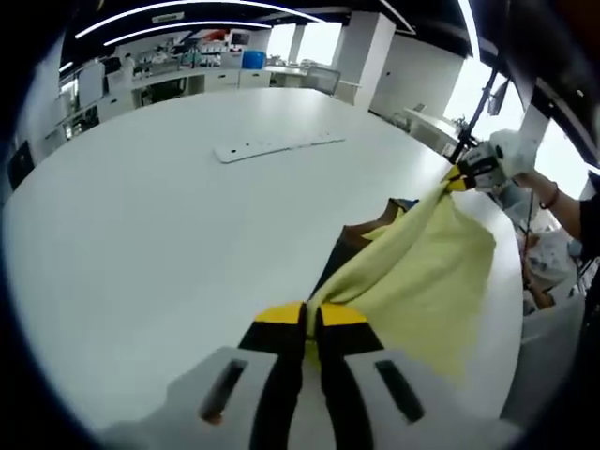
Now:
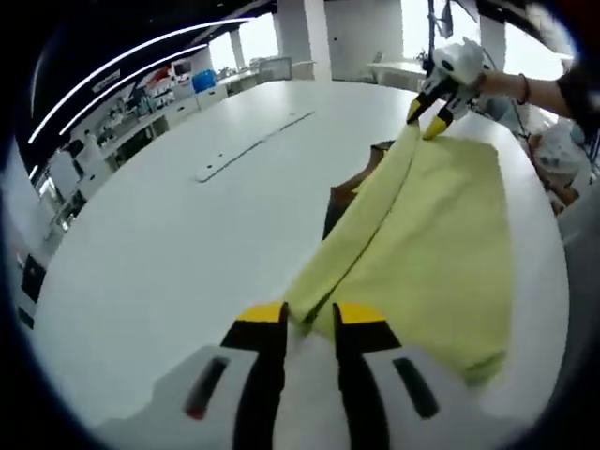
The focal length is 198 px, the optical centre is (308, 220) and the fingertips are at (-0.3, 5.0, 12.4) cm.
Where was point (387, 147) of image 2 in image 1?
[405, 205]
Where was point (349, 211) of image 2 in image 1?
[363, 253]
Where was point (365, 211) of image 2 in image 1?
[377, 259]
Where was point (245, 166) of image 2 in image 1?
[268, 165]
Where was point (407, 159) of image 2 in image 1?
[424, 222]
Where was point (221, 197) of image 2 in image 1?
[236, 188]
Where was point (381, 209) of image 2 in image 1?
[389, 261]
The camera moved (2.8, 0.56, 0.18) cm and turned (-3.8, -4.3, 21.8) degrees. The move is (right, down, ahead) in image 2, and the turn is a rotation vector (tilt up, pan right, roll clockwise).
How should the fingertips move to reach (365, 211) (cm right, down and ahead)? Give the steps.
Match in image 1: (377, 259)
Lens distortion: too large to triangulate
Depth: about 17.7 cm
Right of the camera = (x - centre x) * depth / focal length = (365 - 308) * 17.7 / 198 = 5.1 cm
Down from the camera = (y - centre y) * depth / focal length = (211 - 220) * 17.7 / 198 = -0.8 cm
Offset = (right, down, depth) - fingertips = (5.1, -0.8, 17.7) - (-0.3, 5.0, 12.4) = (5.4, -5.8, 5.3) cm
Is that point where the fingertips would close? no
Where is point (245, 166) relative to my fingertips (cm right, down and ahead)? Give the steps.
Match in image 1: (268, 165)
Lens distortion: too large to triangulate
Depth: about 28.3 cm
Right of the camera: about -9.6 cm
Down from the camera: about -8.2 cm
Offset = (right, down, depth) - fingertips = (-9.6, -8.2, 28.3) - (-0.3, 5.0, 12.4) = (-9.3, -13.2, 15.9) cm
Is that point where the fingertips would close? no
